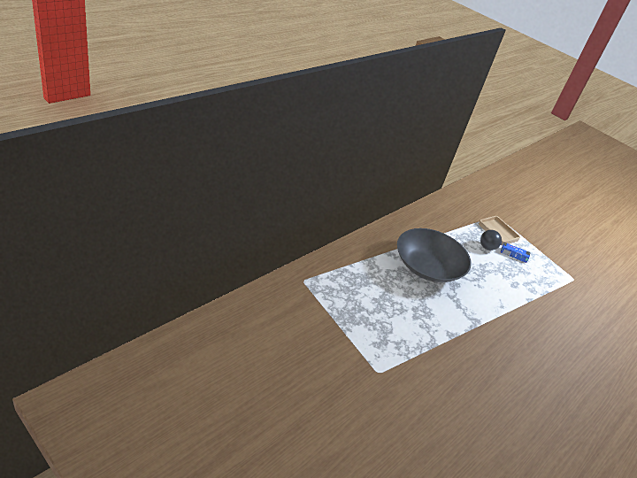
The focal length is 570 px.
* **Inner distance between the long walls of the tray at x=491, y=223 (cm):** 5.0 centimetres
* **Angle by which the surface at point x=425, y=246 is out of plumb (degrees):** 53°
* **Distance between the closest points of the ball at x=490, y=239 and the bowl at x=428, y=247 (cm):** 7.4 centimetres
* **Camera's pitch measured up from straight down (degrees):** 51°
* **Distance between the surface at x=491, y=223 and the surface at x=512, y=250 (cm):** 10.4 centimetres
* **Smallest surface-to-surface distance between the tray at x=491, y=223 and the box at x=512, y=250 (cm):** 0.8 centimetres
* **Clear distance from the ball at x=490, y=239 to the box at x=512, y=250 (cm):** 0.8 centimetres
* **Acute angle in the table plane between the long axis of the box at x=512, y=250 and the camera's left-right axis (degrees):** 22°
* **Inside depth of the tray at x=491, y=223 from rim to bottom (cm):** 0.8 centimetres
